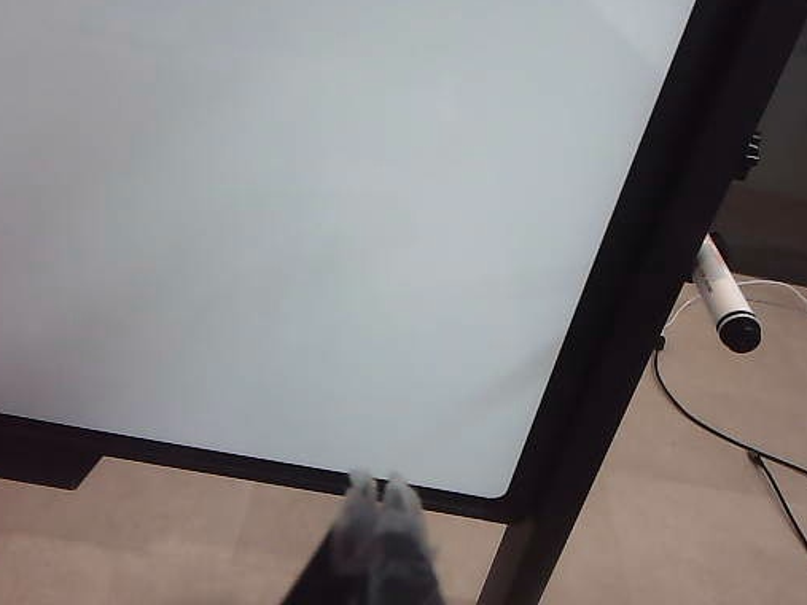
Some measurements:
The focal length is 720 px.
Q: The whiteboard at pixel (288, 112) - right of the hand or not?
A. No
B. Yes
A: A
Q: Give the depth of the whiteboard relative to the camera.
A. 0.037 metres
B. 0.295 metres
C. 0.073 metres
D. 0.147 metres
A: B
